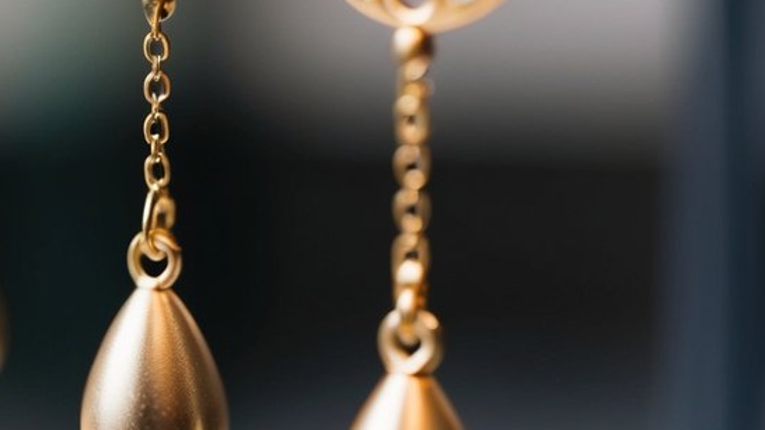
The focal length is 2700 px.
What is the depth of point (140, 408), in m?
0.133
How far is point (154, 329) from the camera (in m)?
0.134
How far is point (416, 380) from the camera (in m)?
0.126
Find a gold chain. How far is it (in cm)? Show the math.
Position in the image: (411, 179)
Opposite edges: (408, 343), (411, 30)
Apparent size = √((411 - 408)² + (343 - 30)²) = 313 px
True size ≈ 1.4 cm
Distance = focal length · true size / apparent size = 2700 · 1.4 / 313 = 12.1 cm
